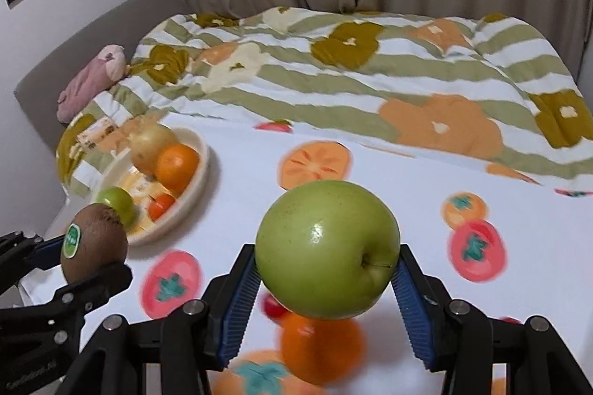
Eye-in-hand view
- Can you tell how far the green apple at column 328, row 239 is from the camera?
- Approximately 86 millimeters.
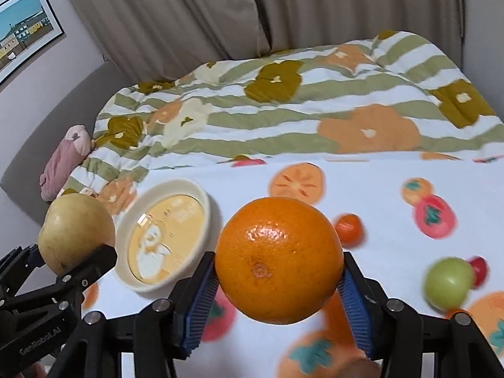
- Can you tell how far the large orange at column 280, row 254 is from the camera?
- Approximately 94 millimeters.
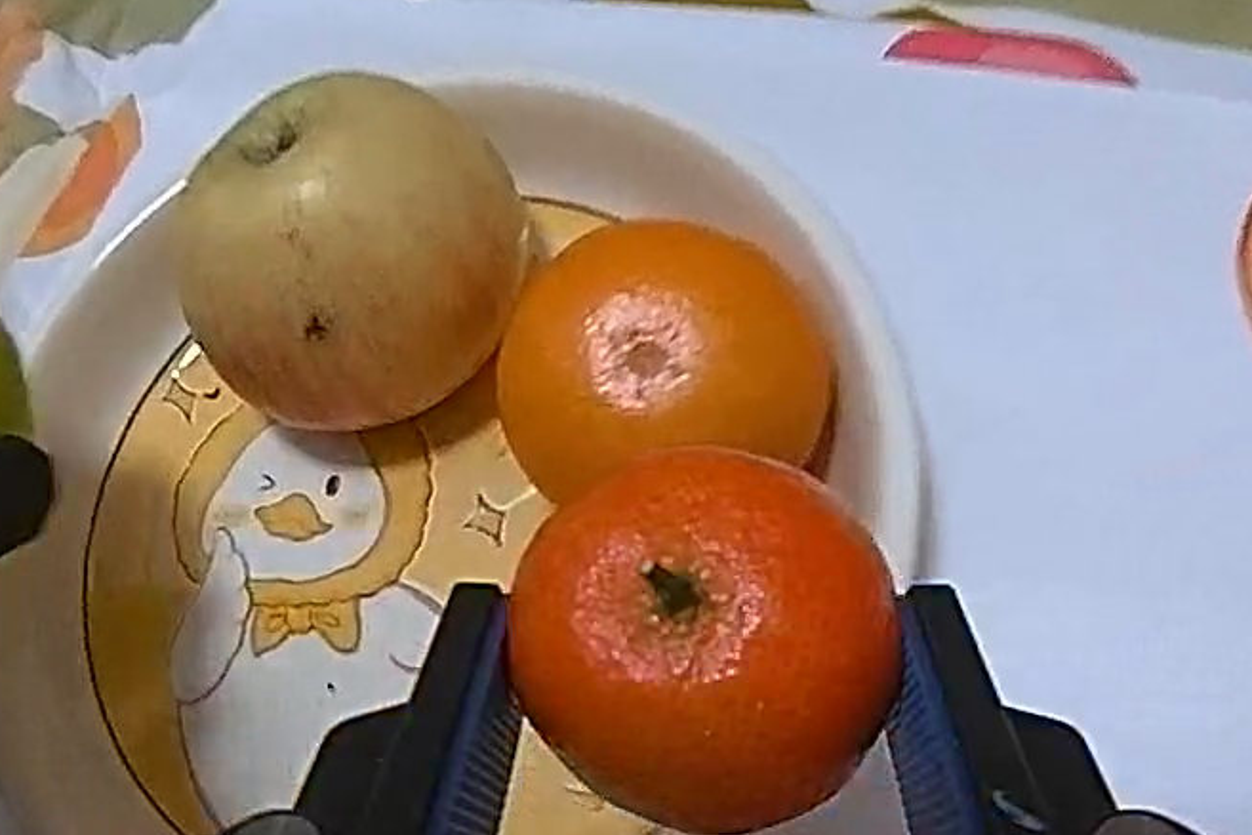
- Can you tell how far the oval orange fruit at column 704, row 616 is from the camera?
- Approximately 101 millimeters.
